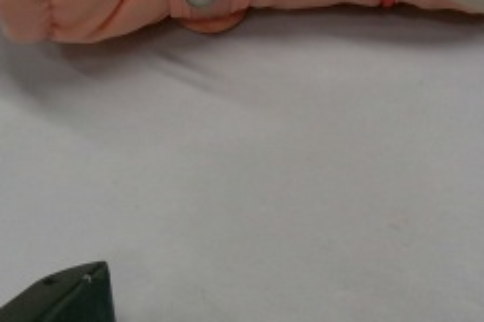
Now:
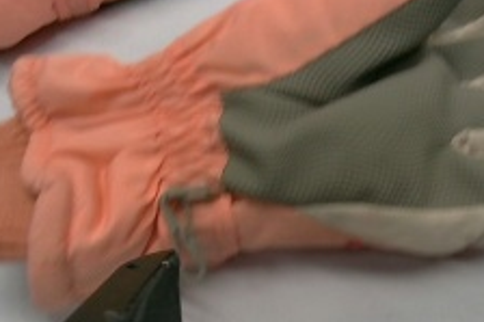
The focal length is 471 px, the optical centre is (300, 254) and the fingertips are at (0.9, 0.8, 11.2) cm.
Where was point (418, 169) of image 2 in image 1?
out of view
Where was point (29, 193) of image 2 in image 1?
out of view
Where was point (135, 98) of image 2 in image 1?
out of view
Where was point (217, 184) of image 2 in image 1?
out of view
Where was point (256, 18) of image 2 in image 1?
out of view
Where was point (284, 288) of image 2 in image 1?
[301, 58]
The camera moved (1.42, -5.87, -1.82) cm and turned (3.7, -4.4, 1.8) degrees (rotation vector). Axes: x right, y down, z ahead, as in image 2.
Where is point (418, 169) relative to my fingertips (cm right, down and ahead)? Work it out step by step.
In image 1: out of view, so can't triangulate
Estimated depth ≈ 14.0 cm
Right of the camera = (x − centre x) × depth / focal length = (418 − 300) × 14.0 / 471 = 3.5 cm
Down from the camera = (y − centre y) × depth / focal length = (169 − 254) × 14.0 / 471 = -2.5 cm
Offset = (right, down, depth) − fingertips = (3.5, -2.5, 14.0) − (0.9, 0.8, 11.2) = (2.6, -3.3, 2.8) cm
Between the fingers? no
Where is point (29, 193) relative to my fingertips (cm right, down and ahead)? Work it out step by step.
In image 1: out of view, so can't triangulate
Estimated depth ≈ 15.1 cm
Right of the camera = (x − centre x) × depth / focal length = (29 − 300) × 15.1 / 471 = -8.7 cm
Down from the camera = (y − centre y) × depth / focal length = (193 − 254) × 15.1 / 471 = -2.0 cm
Offset = (right, down, depth) − fingertips = (-8.7, -2.0, 15.1) − (0.9, 0.8, 11.2) = (-9.6, -2.8, 3.9) cm
Between the fingers? no
